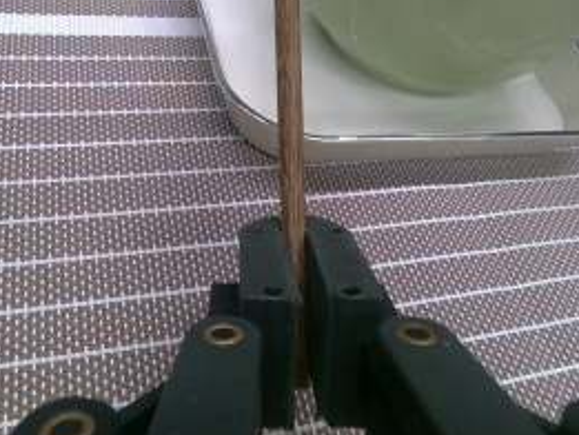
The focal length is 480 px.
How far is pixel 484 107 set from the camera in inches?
7.70

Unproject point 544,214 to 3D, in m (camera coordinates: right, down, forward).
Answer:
(0.088, -0.001, 0.176)

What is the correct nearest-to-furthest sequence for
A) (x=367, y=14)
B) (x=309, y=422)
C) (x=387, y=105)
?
(x=309, y=422), (x=367, y=14), (x=387, y=105)

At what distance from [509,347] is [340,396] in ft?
0.269

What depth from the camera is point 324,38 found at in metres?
0.190

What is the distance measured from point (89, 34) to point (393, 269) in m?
0.131

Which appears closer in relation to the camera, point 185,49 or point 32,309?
point 32,309

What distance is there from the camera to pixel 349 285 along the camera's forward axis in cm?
8.1

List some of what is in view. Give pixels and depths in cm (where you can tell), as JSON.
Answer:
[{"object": "thin brown chopstick", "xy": [287, 107]}, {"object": "white tray", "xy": [435, 120], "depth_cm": 18.4}]

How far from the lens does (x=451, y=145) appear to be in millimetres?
164

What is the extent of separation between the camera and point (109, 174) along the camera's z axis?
0.137 metres

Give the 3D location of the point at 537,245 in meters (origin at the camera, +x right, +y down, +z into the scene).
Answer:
(0.081, 0.009, 0.166)

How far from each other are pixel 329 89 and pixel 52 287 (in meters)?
0.115

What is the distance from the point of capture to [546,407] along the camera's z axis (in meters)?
0.131

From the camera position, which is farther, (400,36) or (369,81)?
(369,81)

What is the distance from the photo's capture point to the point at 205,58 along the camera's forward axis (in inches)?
6.88

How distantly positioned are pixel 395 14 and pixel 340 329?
0.108 m

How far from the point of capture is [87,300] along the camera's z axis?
0.379 ft
